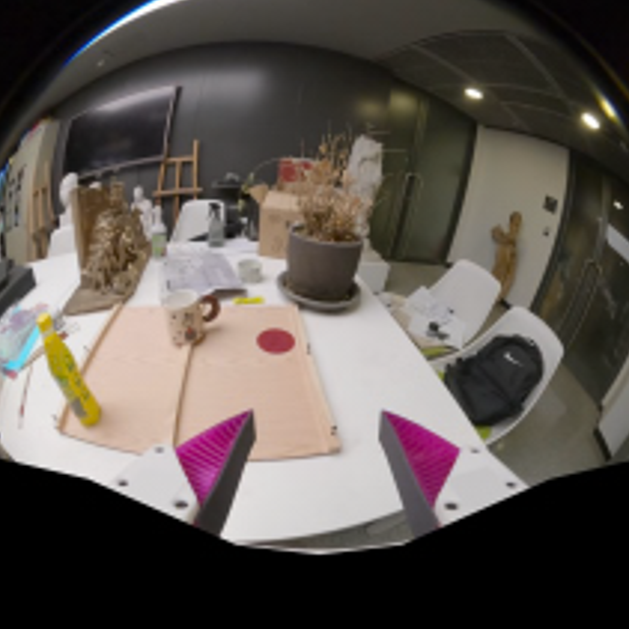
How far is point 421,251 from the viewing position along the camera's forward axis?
3.668 m

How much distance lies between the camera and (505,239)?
8.578ft

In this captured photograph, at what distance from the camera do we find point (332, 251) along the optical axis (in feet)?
2.240

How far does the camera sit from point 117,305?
0.609m

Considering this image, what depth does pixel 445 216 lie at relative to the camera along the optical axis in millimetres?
3431

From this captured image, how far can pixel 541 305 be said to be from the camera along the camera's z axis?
2.414m

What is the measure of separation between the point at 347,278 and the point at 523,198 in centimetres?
354.6

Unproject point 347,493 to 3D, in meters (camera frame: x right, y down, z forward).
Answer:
(0.049, 0.276, 0.331)

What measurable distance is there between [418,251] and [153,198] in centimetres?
359.3

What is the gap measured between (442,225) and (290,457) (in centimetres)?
406.0

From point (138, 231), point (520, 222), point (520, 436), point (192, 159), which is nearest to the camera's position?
point (138, 231)

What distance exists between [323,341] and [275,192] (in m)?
0.707

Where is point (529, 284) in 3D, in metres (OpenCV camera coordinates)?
(2.882, -0.416, 2.584)

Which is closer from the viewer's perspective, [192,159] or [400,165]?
[192,159]

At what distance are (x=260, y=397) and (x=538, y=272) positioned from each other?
12.051 ft

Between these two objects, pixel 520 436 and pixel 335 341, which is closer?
pixel 335 341

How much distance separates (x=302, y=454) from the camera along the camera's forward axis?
0.377 metres

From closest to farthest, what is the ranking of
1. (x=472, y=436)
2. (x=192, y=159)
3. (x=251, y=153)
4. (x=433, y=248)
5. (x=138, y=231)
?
(x=472, y=436)
(x=138, y=231)
(x=192, y=159)
(x=251, y=153)
(x=433, y=248)

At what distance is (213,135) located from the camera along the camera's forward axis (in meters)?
1.952

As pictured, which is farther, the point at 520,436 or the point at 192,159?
the point at 192,159

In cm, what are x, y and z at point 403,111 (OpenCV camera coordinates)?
(110.5, -256.0, 236.3)

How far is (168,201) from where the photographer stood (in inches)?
85.75

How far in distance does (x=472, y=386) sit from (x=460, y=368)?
127 mm
